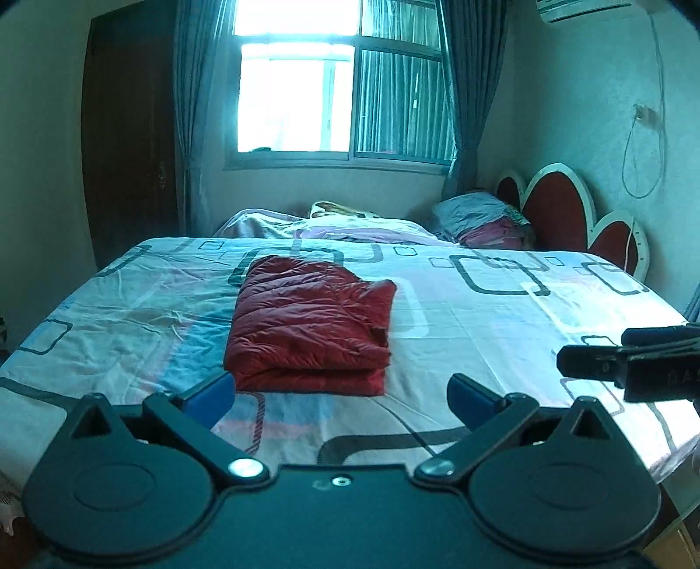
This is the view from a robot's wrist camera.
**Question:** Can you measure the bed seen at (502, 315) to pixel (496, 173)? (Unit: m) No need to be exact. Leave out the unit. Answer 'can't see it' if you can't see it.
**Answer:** 1.9

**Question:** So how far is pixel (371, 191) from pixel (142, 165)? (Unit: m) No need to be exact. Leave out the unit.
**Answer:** 1.5

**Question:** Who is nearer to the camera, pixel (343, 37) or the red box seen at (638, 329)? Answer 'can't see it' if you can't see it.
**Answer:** can't see it

